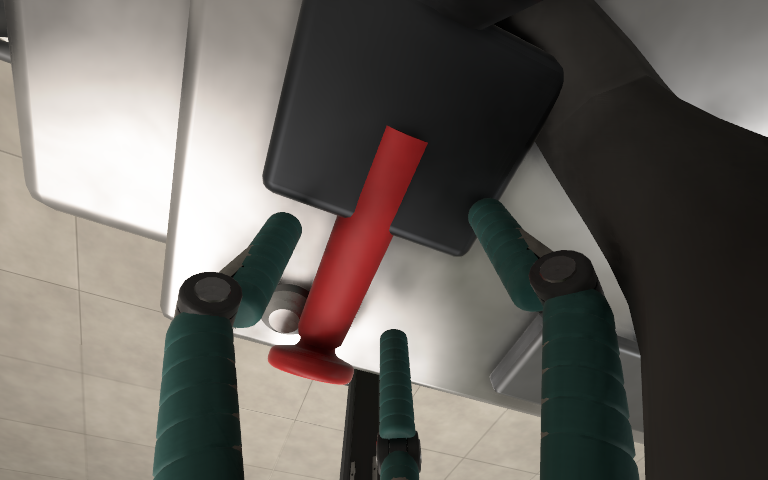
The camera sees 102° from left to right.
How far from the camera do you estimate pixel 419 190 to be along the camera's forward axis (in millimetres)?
118

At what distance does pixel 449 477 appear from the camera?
191.3 centimetres

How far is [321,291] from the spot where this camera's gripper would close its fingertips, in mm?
33

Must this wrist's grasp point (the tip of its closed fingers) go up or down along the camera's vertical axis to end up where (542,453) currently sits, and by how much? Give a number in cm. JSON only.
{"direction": "down", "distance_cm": 2.2}

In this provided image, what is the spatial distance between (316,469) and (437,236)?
87.72 inches

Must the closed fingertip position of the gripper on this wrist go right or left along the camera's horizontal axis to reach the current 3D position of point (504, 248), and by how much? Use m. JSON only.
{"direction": "right", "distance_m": 0.033}

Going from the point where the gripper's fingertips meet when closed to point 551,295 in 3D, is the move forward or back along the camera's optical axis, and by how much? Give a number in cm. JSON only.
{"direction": "back", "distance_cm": 5.8}

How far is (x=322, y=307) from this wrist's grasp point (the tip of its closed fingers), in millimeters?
37

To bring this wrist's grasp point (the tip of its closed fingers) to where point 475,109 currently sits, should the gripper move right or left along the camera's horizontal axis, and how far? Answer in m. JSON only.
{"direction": "right", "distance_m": 0.029}

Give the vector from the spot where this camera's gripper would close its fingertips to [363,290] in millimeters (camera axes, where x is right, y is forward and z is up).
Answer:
(-11, 13, -8)

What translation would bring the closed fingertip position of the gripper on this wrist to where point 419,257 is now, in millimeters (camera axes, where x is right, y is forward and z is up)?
(16, 31, 6)

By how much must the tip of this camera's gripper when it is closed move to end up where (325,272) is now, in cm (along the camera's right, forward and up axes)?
(-2.7, 0.9, 0.1)

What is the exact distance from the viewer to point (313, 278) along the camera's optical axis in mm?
165

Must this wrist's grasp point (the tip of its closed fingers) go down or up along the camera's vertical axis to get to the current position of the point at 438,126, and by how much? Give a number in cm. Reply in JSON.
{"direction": "up", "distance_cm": 5.4}

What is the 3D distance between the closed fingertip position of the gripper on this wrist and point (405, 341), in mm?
43

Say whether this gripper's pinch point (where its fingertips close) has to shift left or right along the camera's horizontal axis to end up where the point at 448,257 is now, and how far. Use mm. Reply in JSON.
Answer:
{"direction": "right", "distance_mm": 31}

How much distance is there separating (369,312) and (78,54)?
188 millimetres

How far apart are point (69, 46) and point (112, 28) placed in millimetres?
24

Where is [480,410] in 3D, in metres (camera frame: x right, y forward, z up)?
(0.499, 1.625, -0.882)

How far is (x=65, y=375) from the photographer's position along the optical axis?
4.774 feet
